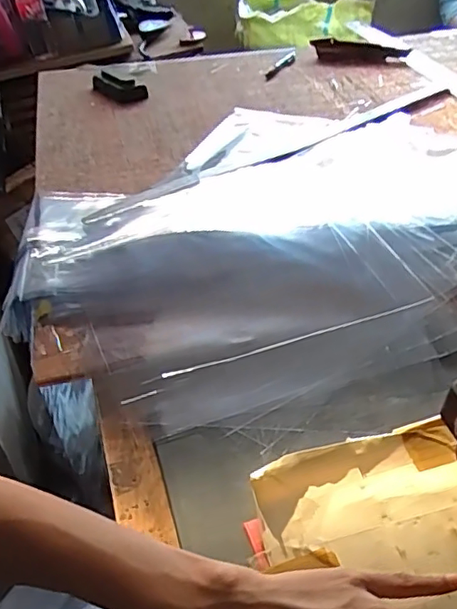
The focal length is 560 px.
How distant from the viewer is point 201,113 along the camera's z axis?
84.6cm

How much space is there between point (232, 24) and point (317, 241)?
1838 mm

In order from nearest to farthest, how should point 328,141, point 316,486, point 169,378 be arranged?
point 316,486, point 169,378, point 328,141

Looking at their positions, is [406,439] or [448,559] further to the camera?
[406,439]

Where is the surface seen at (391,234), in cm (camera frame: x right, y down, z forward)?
(15.6, -6.7, 54.7)

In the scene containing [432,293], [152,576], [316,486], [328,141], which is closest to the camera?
[152,576]

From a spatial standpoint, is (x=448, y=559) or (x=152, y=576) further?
(x=448, y=559)

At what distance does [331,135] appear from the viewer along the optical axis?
0.774m

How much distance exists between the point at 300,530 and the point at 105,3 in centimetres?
137.9

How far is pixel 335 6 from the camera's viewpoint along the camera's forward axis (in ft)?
6.397

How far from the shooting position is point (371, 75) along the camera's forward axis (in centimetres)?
94.4

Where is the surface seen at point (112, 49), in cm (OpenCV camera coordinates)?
(-26.9, -58.8, 137.2)

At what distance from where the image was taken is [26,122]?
1442 mm

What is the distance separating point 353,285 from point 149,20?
1.294 m

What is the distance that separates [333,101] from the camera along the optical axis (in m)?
0.871

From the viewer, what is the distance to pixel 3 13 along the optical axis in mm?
1308

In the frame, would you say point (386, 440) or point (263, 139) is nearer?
point (386, 440)

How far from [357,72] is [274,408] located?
730mm

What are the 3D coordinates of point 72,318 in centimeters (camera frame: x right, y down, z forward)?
(-13.5, 1.2, 48.9)

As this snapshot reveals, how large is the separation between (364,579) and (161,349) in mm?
232

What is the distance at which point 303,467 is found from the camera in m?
0.369

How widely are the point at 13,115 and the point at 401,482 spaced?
1.363m

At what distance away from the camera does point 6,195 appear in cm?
123.3
